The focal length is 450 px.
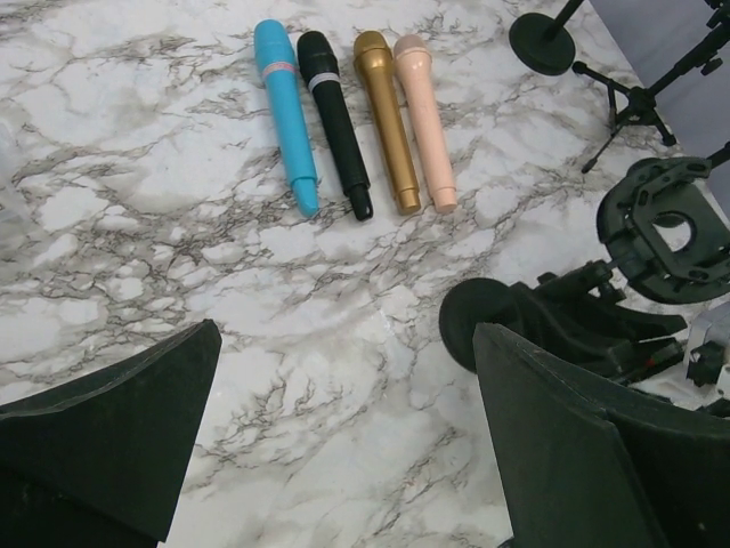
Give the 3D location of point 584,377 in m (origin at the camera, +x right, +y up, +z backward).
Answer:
(0.046, -0.021, -0.095)

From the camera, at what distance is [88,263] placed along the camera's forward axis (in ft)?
1.339

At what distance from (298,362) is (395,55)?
1.310 feet

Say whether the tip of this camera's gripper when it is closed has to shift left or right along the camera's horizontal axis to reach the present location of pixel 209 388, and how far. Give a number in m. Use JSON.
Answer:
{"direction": "left", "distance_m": 0.045}

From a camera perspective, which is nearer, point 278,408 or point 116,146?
point 278,408

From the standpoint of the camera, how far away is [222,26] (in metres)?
0.535

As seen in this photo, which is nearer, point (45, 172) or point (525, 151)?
point (45, 172)

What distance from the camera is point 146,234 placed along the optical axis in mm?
431

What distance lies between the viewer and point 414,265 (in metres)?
0.501

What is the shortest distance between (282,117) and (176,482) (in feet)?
1.416

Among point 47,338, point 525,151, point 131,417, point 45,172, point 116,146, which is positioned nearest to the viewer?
point 131,417

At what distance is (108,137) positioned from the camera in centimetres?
45.1

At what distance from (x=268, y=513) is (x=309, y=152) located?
13.87 inches

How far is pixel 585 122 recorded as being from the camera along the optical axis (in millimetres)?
659

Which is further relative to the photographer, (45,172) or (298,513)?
(45,172)

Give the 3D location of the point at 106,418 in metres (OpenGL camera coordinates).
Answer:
(-0.052, -0.027, -0.087)

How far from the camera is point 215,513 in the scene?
1.223 ft

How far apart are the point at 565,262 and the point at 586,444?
53.7cm

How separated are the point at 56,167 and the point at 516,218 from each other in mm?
508

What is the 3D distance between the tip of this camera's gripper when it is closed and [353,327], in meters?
0.311

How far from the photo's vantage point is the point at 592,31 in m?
0.737

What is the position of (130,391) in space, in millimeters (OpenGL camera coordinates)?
(-51, -24, -96)

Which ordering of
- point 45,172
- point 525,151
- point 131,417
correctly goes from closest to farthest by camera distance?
1. point 131,417
2. point 45,172
3. point 525,151

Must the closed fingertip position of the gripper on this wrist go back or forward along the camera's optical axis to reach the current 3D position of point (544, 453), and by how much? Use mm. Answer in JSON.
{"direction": "back", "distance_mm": 58}

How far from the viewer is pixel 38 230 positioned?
0.405 metres

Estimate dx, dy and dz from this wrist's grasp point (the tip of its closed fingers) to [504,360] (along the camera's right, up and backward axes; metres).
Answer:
(0.042, -0.002, 0.033)

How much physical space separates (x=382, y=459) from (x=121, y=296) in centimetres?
28.7
